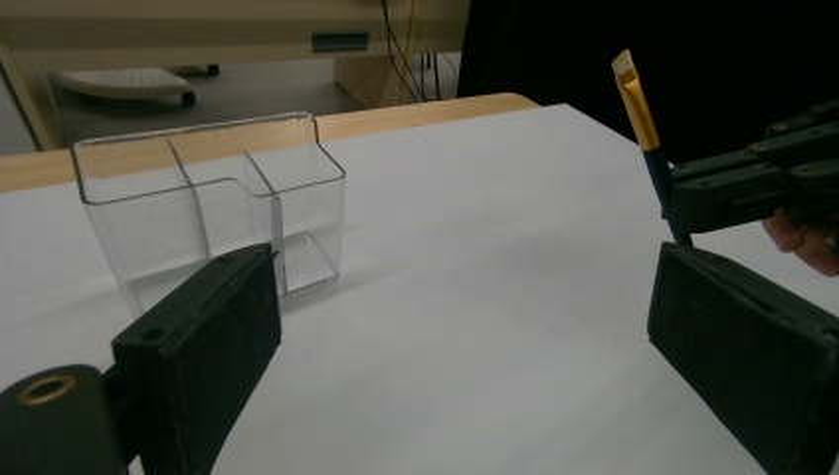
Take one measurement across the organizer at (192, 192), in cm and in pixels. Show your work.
Actual span: about 12.5 cm
Opposite edges: (95, 230), (343, 193)
Span in pixels = sqrt((343 - 95)^2 + (230 - 193)^2) = 251 px
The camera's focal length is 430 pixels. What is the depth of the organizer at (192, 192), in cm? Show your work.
Depth = focal length * actual span / span in pixels = 430 * 12.5 / 251 = 21.4 cm
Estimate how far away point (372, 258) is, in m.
0.332
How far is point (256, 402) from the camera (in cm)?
23.1
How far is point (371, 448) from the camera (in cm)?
22.2
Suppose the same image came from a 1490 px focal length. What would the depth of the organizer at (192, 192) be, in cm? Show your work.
Depth = focal length * actual span / span in pixels = 1490 * 12.5 / 251 = 74.2 cm
